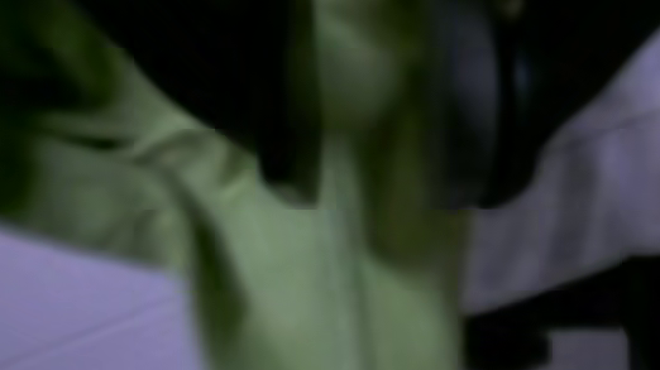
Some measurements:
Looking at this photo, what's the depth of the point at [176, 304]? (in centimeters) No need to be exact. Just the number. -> 28
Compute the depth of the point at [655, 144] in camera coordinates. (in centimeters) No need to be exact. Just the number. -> 26
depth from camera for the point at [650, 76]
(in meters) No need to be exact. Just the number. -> 0.25
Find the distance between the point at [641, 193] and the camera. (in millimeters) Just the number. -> 275
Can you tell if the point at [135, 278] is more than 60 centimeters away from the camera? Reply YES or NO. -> NO
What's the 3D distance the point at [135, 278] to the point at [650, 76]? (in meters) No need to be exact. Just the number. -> 0.21
